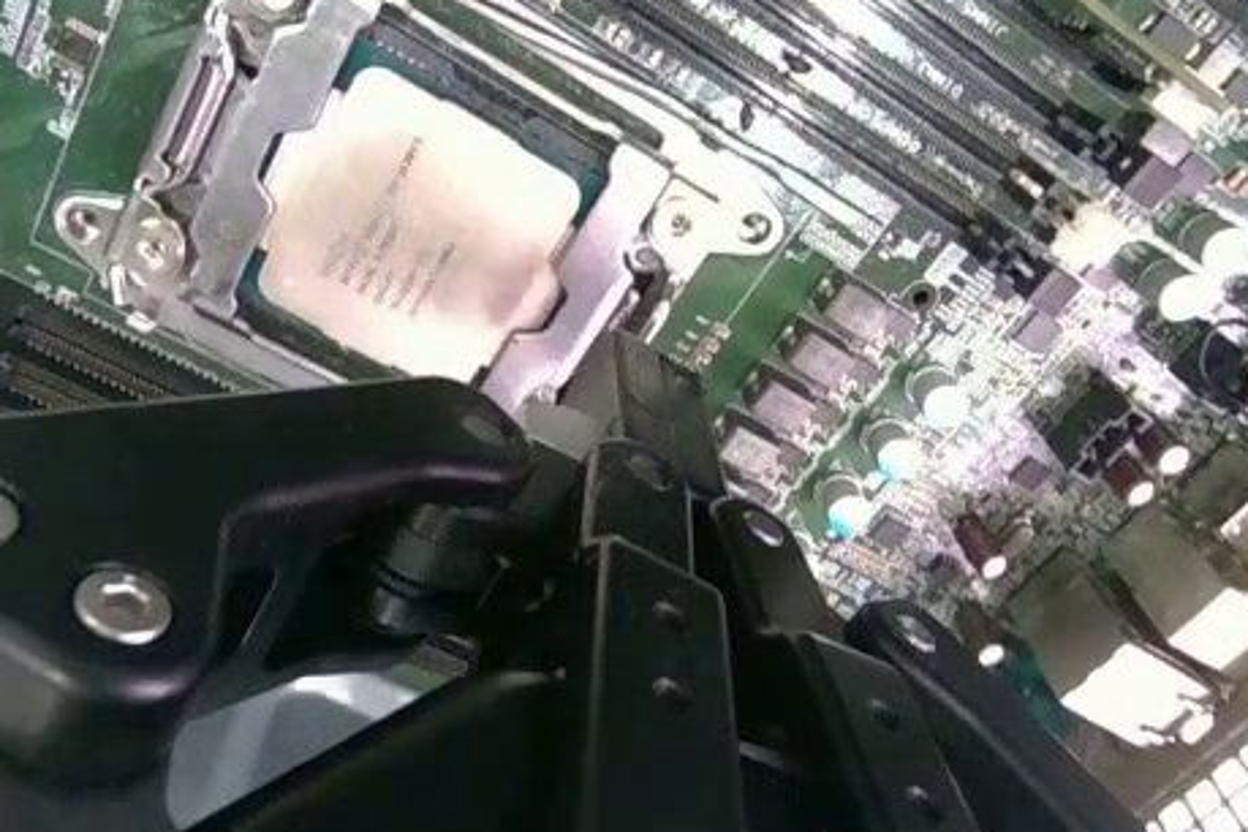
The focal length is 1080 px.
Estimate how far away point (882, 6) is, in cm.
16.0
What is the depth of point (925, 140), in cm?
17.0
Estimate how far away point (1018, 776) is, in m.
0.101
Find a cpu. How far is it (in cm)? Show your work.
Pixel: (425, 216)
Edge pixels: (279, 158), (547, 307)
Size in pixels = sqrt((547 - 279)^2 + (307 - 158)^2) = 307 px
Real size: about 4.8 cm
Distance = focal length * real size / size in pixels = 1080 * 4.8 / 307 = 16.9 cm
